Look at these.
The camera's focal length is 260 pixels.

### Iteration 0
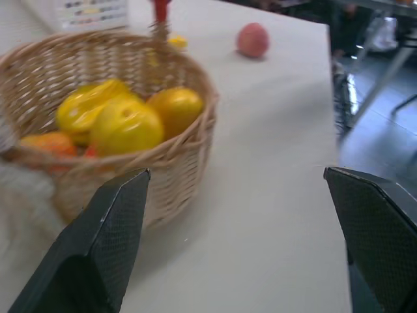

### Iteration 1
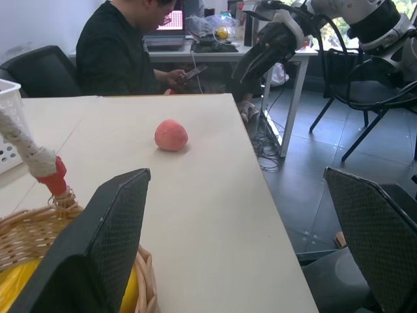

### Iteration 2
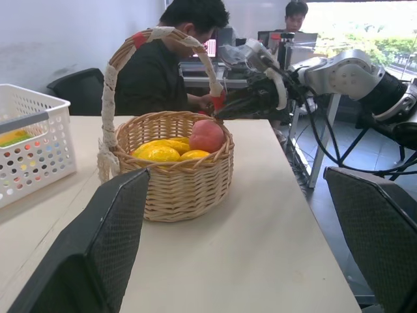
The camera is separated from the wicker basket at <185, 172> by 316mm.
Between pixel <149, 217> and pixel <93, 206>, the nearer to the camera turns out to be pixel <93, 206>.
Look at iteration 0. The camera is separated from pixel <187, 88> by 279mm.
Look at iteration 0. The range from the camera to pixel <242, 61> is 493mm.
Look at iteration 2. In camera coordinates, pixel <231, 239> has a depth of 344mm.
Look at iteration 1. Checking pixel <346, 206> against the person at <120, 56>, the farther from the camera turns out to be the person at <120, 56>.
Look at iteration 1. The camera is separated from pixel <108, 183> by 79mm.
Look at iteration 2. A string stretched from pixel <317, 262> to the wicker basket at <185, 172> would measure 201mm.
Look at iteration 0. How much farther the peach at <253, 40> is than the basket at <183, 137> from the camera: 294mm.
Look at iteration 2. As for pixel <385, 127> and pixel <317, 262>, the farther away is pixel <385, 127>.
